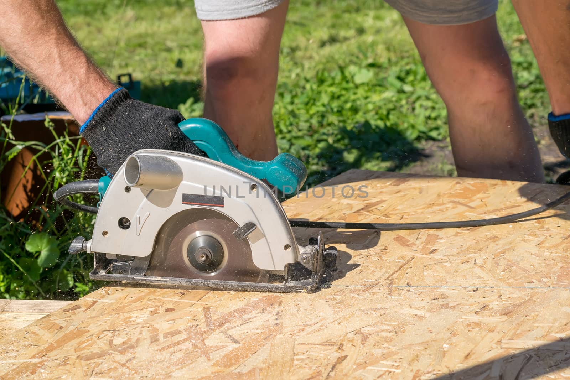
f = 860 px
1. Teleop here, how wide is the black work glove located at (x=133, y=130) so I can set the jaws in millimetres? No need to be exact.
111 mm
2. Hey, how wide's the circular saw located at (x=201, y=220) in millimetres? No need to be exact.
I'd put it at 218 mm.
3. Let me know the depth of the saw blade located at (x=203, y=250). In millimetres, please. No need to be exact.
The saw blade located at (x=203, y=250) sits about 1137 mm away.
